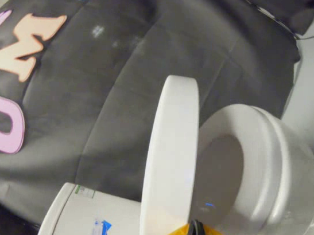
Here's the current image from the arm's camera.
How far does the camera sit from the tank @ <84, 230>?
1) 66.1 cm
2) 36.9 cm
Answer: 2)
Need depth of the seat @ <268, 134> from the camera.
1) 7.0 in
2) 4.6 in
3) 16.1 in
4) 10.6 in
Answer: 1)
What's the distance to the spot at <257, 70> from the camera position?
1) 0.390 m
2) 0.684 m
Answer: 2)
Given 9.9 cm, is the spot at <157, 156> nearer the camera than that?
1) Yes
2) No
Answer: 2)
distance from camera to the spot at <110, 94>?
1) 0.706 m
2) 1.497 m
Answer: 1)
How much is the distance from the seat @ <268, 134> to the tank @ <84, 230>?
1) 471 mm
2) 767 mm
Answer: 1)
